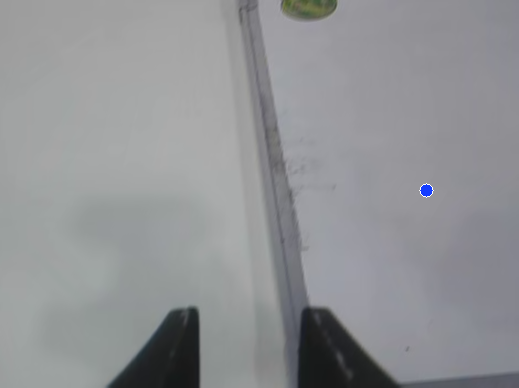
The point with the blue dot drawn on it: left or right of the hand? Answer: The point with the blue dot drawn on it lies to the gripper's right.
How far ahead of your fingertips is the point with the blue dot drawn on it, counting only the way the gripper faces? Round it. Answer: Along the gripper's pointing direction, the point with the blue dot drawn on it lies ahead of the fingertips by 27 centimetres.
